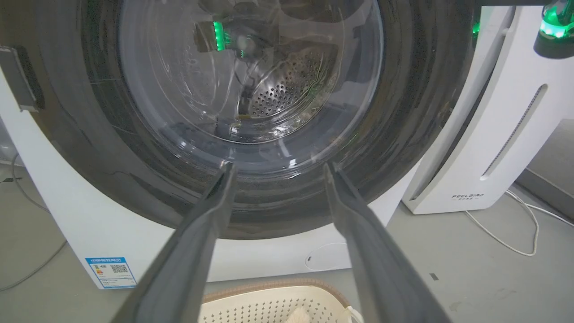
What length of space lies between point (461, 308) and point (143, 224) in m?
0.75

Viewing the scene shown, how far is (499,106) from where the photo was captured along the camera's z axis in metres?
0.54

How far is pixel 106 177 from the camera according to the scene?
0.882 ft

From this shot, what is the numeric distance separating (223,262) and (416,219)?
688mm

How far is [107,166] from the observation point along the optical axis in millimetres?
264

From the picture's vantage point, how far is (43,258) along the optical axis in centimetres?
50.4

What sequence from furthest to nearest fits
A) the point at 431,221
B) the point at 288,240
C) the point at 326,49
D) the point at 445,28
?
1. the point at 431,221
2. the point at 288,240
3. the point at 326,49
4. the point at 445,28

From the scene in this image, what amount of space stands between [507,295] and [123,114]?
0.97 metres

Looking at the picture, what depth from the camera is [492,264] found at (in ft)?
2.10

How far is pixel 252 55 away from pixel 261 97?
0.196 feet

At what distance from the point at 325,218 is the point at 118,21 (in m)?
0.37

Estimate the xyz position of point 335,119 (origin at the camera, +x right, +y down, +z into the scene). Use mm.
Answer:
(80, -58, 346)

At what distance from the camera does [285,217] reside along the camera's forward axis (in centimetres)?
35.2

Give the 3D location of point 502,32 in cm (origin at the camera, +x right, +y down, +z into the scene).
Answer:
(51.7, -29.3, 48.4)

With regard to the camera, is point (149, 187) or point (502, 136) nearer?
point (149, 187)

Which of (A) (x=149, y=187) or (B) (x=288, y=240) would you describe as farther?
(B) (x=288, y=240)

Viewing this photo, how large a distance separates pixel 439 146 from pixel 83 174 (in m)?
0.84

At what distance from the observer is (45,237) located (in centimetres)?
55.1

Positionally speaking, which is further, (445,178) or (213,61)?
(445,178)

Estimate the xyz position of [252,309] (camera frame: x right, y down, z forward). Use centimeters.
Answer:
(-5.7, 27.6, 38.7)

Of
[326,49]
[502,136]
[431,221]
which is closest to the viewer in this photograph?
[326,49]

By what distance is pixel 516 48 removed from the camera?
468mm

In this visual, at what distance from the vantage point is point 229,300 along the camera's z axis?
361 millimetres
